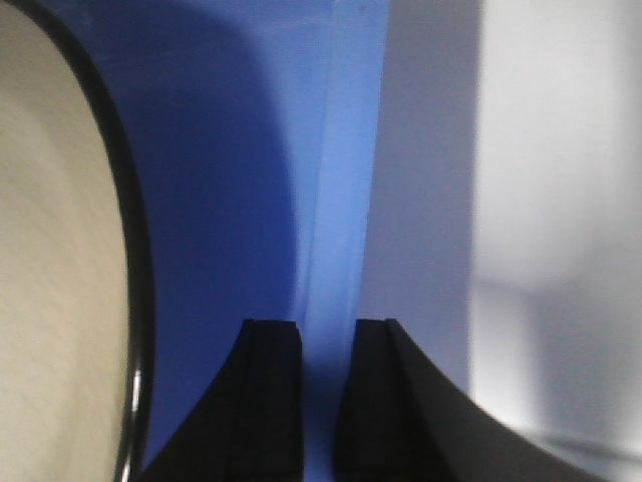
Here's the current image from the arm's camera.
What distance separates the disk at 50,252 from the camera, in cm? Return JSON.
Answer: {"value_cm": 16.2}
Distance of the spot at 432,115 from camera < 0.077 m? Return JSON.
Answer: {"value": false}
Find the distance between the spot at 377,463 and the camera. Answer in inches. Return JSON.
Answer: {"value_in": 2.8}
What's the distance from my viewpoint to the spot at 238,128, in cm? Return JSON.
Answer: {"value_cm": 18.6}
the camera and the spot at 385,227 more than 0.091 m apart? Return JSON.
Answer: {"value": true}
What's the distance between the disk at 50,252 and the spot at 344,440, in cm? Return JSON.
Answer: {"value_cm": 12.6}
